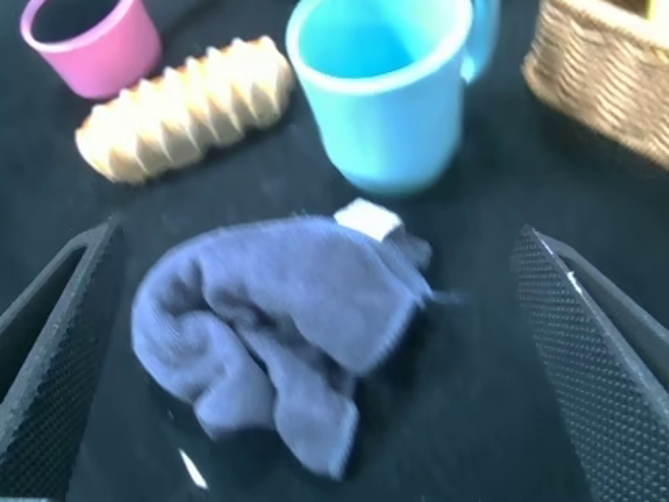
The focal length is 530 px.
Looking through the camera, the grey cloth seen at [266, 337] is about 24 centimeters away.
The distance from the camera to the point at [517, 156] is 30 centimeters.
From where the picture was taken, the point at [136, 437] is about 27 centimeters away.
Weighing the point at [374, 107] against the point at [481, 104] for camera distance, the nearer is the point at [374, 107].
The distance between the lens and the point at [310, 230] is 24 centimeters.
